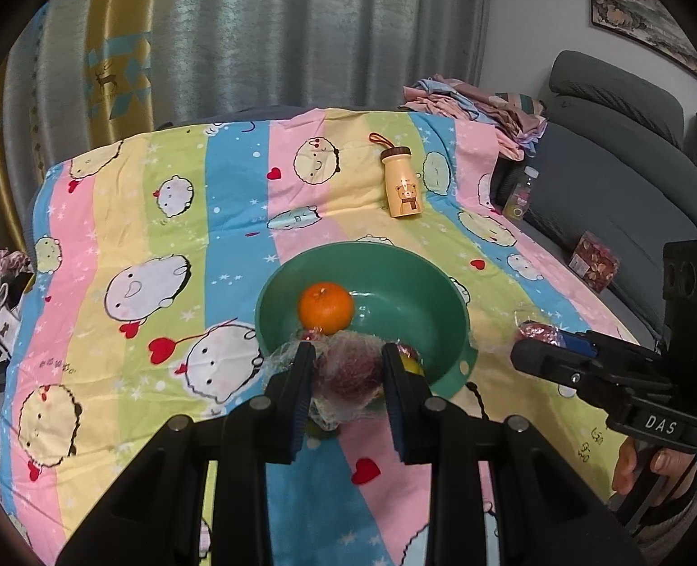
camera range gap the surface at x=462, y=172 over the surface at x=251, y=150 (m) = 0.178
less depth (the surface at x=486, y=83 vs the surface at x=275, y=57) = surface at x=275, y=57
the surface at x=397, y=196 depth (from camera) (m) = 0.507
the surface at x=405, y=467 range from camera (m) = 0.206
distance the surface at x=405, y=467 to the surface at x=251, y=150 (m) = 0.530
